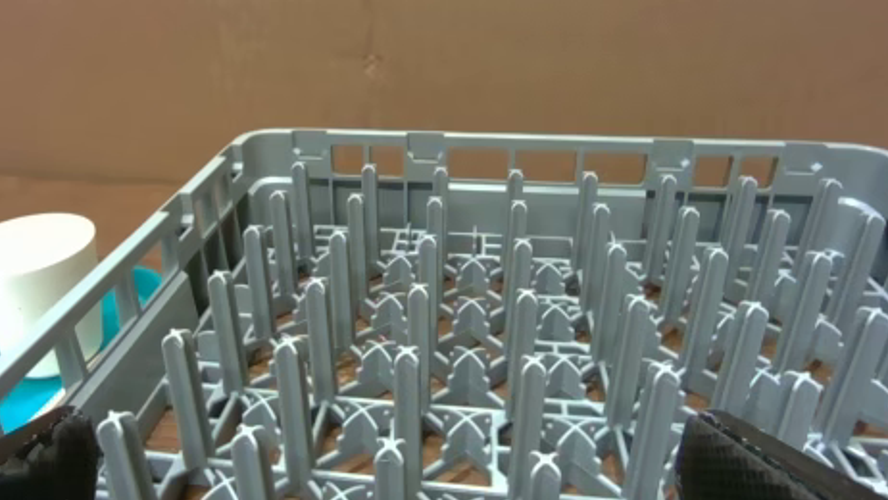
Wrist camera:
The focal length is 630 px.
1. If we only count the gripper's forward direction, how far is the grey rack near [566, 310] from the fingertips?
29.3 cm.
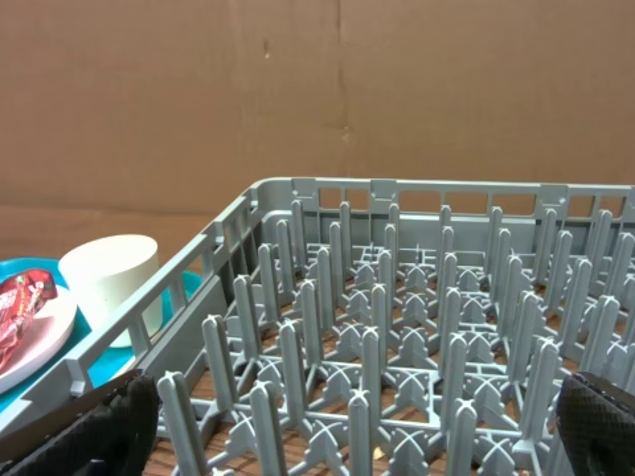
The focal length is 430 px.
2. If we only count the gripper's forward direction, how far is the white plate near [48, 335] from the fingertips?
23.8 cm.
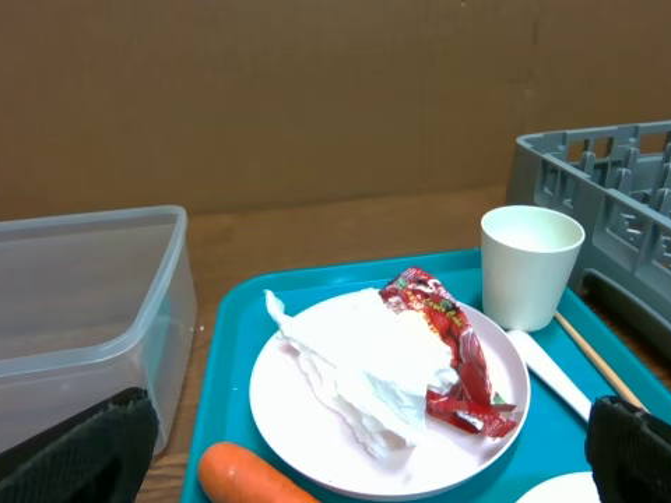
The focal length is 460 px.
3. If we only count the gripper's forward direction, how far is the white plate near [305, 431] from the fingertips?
13.8 cm.
